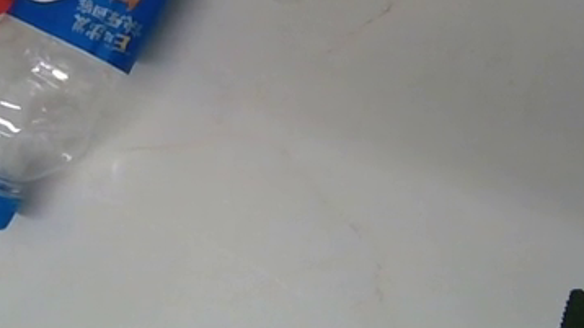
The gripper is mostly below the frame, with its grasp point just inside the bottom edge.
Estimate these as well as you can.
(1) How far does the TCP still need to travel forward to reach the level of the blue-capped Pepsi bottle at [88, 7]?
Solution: Roughly 0.199 meters ahead of the tips.
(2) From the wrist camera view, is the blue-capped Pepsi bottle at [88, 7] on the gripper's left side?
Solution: Yes.
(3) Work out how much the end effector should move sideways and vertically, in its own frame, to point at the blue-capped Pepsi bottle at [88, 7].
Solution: Go 0.070 meters to the left and 0.023 meters down.
